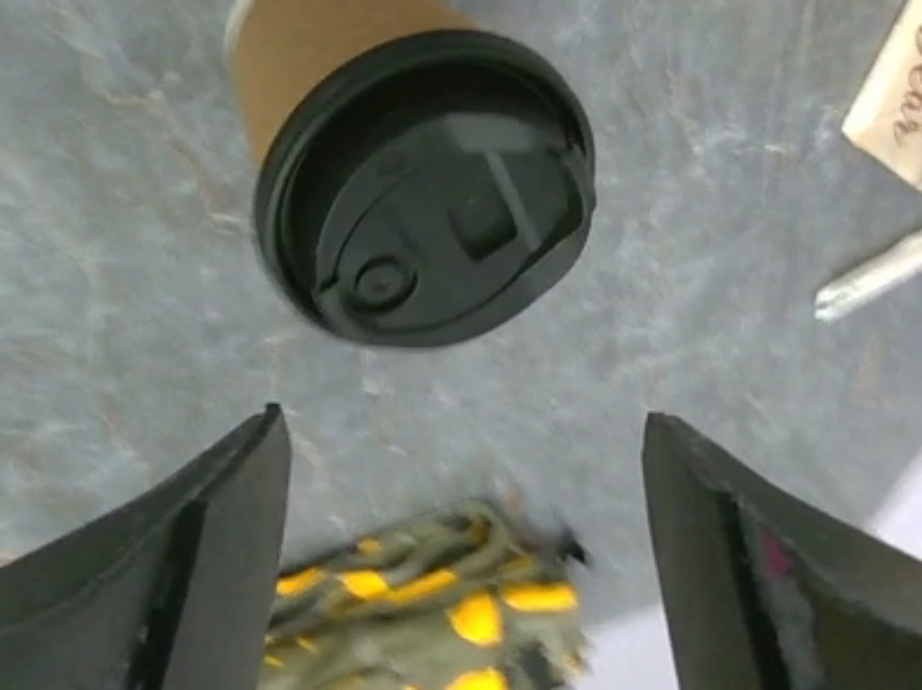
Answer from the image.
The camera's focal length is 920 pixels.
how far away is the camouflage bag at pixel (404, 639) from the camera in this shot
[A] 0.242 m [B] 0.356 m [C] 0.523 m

C

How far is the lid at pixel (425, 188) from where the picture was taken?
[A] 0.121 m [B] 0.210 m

B

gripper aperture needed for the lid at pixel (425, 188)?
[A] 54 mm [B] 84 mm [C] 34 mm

B

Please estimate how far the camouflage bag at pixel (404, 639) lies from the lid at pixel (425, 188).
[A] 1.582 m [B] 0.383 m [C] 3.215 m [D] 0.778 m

B

